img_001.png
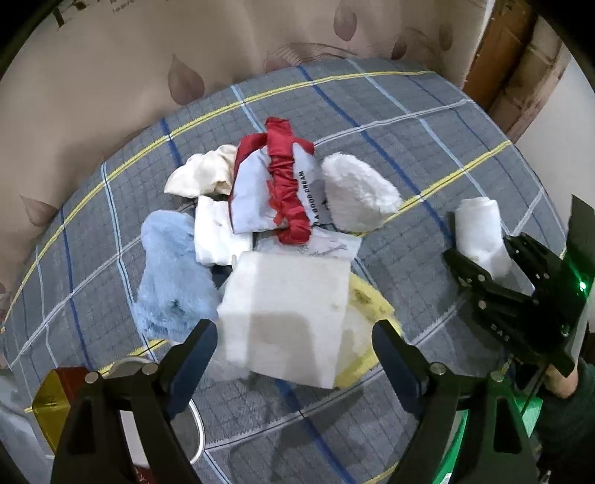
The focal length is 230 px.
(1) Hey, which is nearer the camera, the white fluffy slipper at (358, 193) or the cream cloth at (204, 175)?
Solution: white fluffy slipper
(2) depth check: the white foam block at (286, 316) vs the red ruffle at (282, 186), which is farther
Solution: red ruffle
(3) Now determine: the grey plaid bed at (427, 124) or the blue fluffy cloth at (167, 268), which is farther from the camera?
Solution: grey plaid bed
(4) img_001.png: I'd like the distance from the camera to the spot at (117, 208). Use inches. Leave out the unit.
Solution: 8.2
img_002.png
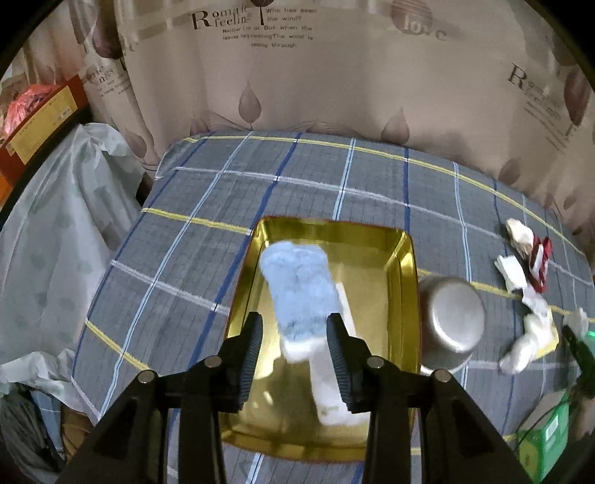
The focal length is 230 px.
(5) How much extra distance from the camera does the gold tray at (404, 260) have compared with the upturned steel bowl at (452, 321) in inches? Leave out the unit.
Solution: 1.9
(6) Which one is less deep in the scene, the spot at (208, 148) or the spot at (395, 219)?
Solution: spot at (395, 219)
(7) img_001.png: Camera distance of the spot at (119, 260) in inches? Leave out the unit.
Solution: 7.5
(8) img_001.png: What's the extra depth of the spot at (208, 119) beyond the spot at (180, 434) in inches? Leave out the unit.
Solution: 4.0
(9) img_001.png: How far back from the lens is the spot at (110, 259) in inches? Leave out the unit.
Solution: 7.5
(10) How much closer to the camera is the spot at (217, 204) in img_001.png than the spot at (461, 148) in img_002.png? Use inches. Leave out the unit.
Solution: 5.5
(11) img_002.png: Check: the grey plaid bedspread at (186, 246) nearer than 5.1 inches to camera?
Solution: No.
